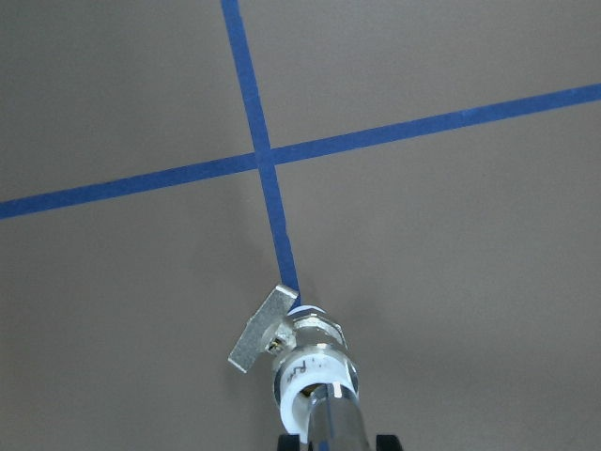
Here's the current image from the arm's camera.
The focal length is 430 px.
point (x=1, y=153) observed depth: 25.2 centimeters
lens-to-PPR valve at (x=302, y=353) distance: 19.8 centimeters
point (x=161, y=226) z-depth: 26.0 centimeters
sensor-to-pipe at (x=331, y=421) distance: 15.4 centimeters
